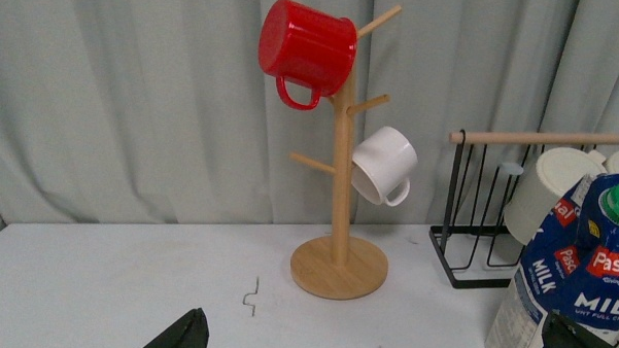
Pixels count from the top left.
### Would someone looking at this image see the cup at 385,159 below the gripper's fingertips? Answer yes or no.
No.

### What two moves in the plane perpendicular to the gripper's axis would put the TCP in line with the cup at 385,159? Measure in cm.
5.5 cm right, then 9.7 cm down.

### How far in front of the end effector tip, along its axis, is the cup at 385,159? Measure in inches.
~14.3 in.

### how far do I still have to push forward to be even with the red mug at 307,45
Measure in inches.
~11.9 in.

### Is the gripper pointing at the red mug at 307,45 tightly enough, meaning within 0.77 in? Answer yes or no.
No.

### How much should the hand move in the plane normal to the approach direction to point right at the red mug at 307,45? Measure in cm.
2.7 cm left, then 2.8 cm up.

